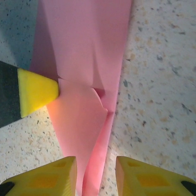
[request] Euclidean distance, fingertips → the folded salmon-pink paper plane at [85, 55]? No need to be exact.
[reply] Roughly 8 cm.
